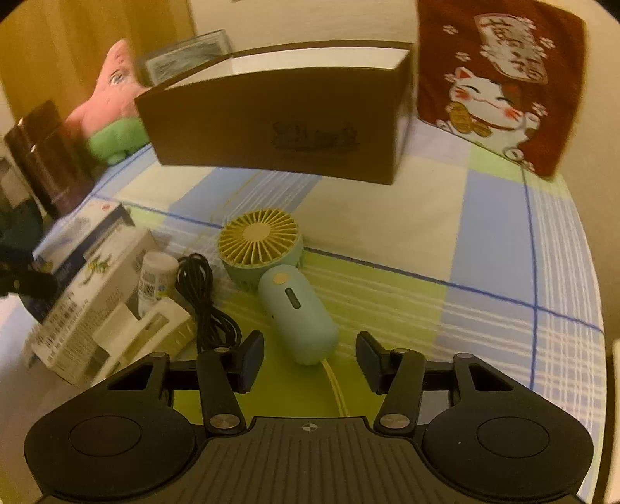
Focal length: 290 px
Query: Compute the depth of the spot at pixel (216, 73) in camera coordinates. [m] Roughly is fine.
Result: 0.42 m
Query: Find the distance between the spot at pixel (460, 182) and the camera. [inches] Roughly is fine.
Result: 11 in
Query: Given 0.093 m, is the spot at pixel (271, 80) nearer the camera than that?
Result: no
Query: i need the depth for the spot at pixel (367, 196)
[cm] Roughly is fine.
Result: 27 cm
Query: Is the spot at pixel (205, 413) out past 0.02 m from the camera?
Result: yes
